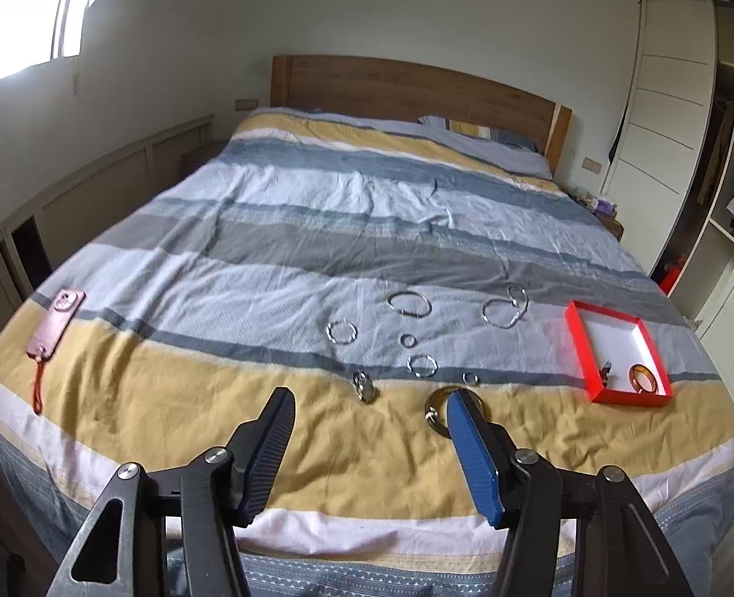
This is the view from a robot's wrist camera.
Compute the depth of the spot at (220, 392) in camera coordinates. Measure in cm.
33.3 centimeters.
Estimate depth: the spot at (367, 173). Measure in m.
1.040 meters.
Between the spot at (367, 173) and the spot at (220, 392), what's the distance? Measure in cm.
90.9 centimeters.
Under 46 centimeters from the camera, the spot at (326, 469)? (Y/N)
Y.
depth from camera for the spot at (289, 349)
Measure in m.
0.396 meters.
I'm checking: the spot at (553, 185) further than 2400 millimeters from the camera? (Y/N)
N.
